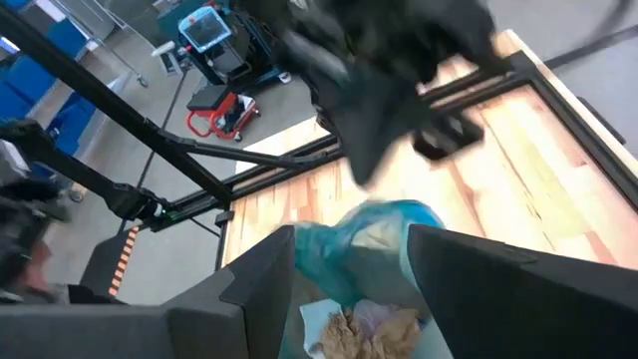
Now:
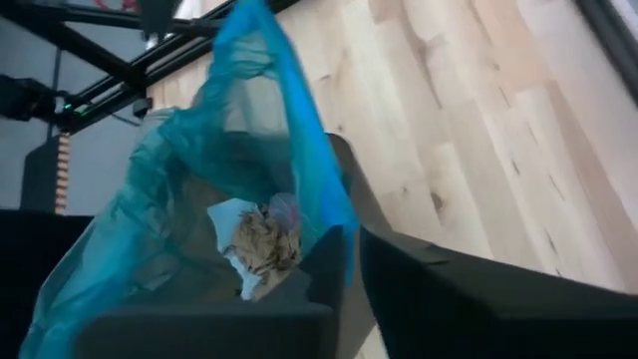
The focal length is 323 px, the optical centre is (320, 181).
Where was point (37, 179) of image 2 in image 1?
[99, 268]
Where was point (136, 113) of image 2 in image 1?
[217, 222]
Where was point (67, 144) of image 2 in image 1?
[133, 238]
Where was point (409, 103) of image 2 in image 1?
hidden
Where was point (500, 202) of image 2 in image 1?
hidden
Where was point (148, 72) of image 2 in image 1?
[234, 190]
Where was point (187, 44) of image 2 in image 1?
[270, 172]
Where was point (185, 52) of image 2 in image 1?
[268, 178]
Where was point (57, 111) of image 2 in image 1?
[156, 214]
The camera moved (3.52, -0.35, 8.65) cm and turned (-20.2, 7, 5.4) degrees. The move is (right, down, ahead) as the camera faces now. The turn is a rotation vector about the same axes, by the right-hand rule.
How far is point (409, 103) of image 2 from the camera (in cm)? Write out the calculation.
Match in image 1: hidden, so can't triangulate
Estimated depth: about 44.9 cm
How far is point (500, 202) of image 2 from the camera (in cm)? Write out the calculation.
Match in image 1: hidden, so can't triangulate
Estimated depth: about 37.4 cm
